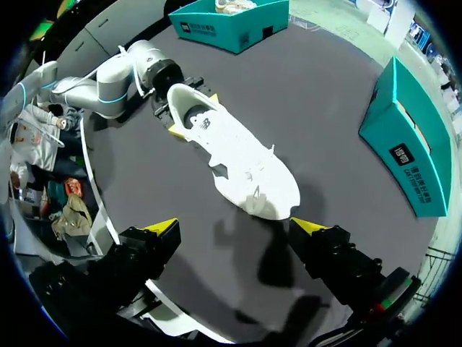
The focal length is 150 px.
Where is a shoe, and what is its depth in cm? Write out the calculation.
Position in the image: (231, 152)
Opposite edges: (213, 174), (248, 129)
Size in the image = sqrt((248 - 213)^2 + (174 - 129)^2) = 57 px
Actual size ≈ 8.8 cm
Depth = focal length * actual size / size in the image = 150 * 8.8 / 57 = 23.2 cm
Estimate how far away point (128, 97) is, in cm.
41.5
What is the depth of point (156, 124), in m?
0.354
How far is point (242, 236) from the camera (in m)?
0.264
